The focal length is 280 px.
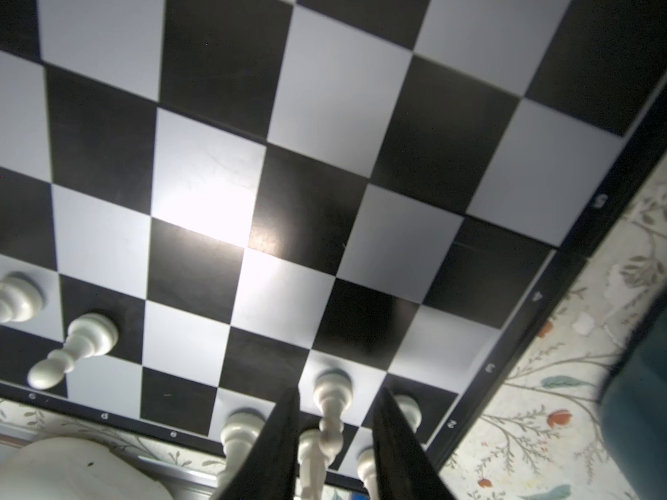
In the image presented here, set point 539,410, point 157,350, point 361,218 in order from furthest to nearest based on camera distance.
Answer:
point 539,410
point 157,350
point 361,218

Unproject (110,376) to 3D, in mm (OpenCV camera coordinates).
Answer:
(-94, 50, 121)

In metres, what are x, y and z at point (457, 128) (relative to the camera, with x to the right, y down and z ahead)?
(0.035, -0.032, 0.077)

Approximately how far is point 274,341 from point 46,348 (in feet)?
0.31

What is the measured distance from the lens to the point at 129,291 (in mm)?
104

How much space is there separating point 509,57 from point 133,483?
24.5 centimetres

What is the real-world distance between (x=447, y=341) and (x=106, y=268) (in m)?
0.12

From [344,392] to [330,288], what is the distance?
0.04 metres

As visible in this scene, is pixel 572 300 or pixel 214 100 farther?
pixel 572 300

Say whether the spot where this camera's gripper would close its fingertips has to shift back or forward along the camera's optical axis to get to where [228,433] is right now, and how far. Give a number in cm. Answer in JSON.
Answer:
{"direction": "forward", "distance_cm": 2.4}

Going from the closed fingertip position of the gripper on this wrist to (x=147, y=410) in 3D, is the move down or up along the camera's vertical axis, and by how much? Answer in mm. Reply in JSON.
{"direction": "down", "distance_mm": 18}

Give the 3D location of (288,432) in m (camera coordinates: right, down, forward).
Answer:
(-0.012, 0.045, 0.075)

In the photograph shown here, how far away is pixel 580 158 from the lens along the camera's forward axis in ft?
0.26

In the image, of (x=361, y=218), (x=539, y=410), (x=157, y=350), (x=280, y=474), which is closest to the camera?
(x=280, y=474)

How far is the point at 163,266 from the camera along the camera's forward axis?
9.9 cm

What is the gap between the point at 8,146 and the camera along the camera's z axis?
3.39 inches

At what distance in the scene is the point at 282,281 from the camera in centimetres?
9.8

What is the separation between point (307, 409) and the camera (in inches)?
4.79

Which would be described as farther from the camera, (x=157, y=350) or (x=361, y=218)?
(x=157, y=350)

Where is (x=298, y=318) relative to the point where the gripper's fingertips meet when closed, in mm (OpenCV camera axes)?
(-13, -25, 9)

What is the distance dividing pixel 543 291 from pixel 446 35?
82mm

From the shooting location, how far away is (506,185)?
8.2cm

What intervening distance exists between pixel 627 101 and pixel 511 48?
3.5 centimetres

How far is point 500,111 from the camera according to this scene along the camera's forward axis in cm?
7.5

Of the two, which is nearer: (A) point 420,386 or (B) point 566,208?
(B) point 566,208

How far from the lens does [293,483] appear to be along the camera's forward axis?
8.2 centimetres

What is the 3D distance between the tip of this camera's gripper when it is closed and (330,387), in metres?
0.01
